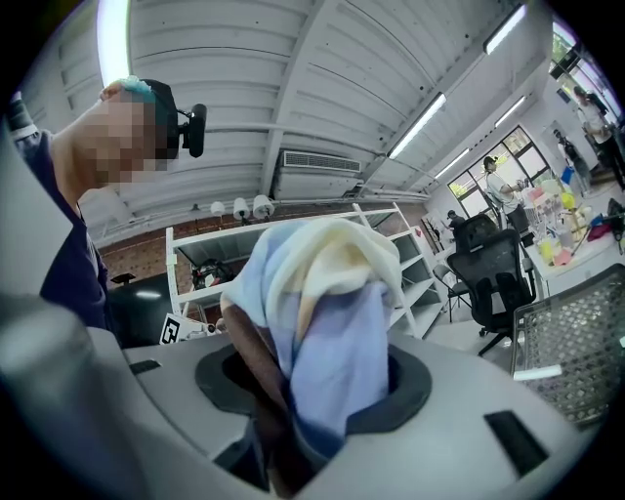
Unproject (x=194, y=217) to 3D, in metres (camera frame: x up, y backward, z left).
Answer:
(0.317, -1.139, 1.116)

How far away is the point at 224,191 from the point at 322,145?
4.936 ft

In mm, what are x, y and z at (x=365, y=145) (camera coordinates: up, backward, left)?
(1434, -1702, -698)

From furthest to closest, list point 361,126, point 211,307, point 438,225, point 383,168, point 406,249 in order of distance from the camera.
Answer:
point 438,225 → point 383,168 → point 406,249 → point 361,126 → point 211,307

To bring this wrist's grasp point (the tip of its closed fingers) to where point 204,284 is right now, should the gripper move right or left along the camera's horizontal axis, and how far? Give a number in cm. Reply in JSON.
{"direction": "left", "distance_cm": 78.2}

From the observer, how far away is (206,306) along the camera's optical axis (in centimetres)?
122.6

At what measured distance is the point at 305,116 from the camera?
129.7 cm

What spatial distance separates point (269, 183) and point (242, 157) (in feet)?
1.492

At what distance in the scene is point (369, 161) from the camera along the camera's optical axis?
2.372 m

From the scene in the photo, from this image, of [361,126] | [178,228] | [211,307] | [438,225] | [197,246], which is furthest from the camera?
[438,225]

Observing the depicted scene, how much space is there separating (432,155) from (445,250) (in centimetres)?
235.3

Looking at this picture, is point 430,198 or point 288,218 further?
point 430,198

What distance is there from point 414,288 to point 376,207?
2.014 metres

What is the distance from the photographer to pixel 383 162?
2.173m

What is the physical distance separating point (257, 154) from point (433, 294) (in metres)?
3.215

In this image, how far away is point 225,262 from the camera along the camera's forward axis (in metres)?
1.477

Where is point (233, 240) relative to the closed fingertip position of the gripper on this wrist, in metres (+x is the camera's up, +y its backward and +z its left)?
(0.145, -1.100, 0.704)

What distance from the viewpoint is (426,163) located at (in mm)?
2872

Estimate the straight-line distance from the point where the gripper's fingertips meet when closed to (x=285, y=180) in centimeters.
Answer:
187.4

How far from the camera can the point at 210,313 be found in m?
1.212

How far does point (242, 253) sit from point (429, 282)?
98.66 inches

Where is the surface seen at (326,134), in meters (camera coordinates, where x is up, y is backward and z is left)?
(1.281, -1.365, -0.133)

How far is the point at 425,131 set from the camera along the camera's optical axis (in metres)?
1.892

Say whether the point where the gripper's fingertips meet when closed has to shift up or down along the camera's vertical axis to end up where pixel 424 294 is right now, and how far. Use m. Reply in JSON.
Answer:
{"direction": "down", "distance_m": 0.664}

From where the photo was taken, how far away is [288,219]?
2.091 meters

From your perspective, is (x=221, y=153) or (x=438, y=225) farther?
(x=438, y=225)
